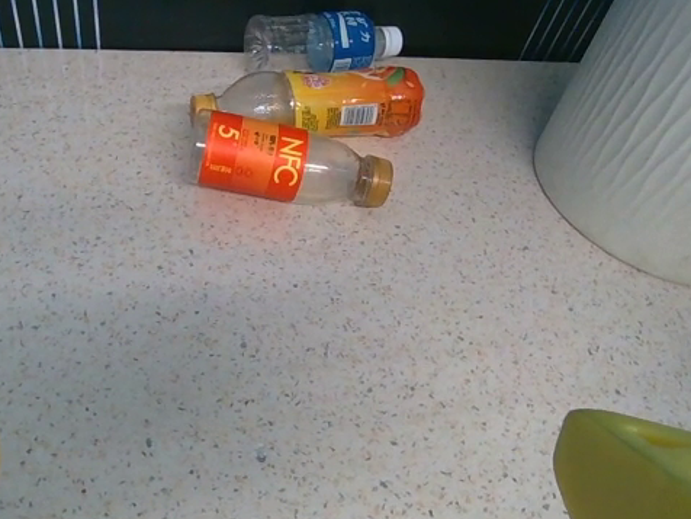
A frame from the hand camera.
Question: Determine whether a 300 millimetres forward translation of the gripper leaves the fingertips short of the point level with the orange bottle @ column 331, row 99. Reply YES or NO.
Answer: YES.

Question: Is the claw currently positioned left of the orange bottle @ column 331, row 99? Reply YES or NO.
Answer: YES.

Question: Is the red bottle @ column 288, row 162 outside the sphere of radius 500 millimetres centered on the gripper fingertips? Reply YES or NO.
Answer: NO.

